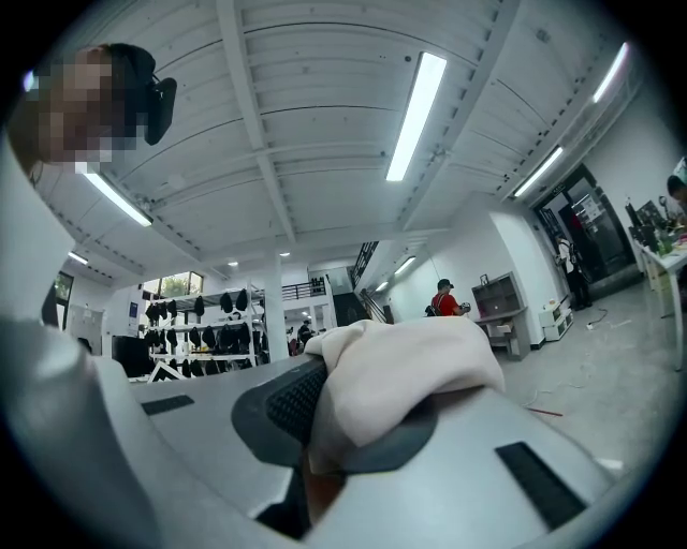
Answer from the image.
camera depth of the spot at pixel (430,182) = 6 feet
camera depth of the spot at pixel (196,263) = 8 feet
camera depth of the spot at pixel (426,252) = 13 feet
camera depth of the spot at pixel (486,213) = 7 feet
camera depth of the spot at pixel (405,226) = 9 feet
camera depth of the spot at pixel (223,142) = 4 feet
